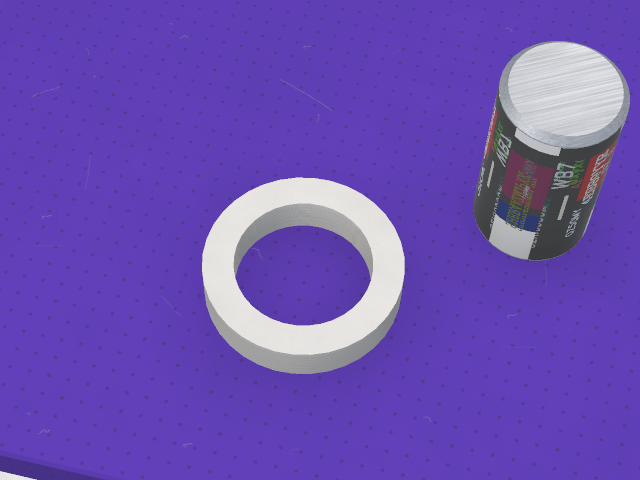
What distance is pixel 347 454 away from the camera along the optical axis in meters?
0.73

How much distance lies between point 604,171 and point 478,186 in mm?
79

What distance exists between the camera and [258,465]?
2.390 ft

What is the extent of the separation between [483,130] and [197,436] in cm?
25.5

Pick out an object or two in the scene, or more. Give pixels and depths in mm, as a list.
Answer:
- can (549, 148): 693 mm

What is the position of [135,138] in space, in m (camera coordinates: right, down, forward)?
(-0.109, -0.060, 0.829)

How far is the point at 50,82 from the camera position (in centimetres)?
84.9

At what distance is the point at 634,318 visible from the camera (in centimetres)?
77.6

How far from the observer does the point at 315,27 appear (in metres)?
0.87

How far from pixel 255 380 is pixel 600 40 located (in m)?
0.31

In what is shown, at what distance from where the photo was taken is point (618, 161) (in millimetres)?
828

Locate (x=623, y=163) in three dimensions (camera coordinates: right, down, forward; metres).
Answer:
(0.179, -0.045, 0.827)

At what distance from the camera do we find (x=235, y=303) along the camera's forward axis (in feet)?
2.46

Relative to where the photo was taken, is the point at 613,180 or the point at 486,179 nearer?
the point at 486,179

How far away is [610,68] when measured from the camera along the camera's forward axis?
0.71 meters

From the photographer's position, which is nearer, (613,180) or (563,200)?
(563,200)

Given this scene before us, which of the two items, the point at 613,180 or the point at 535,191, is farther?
the point at 613,180

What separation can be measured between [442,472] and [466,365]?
63mm
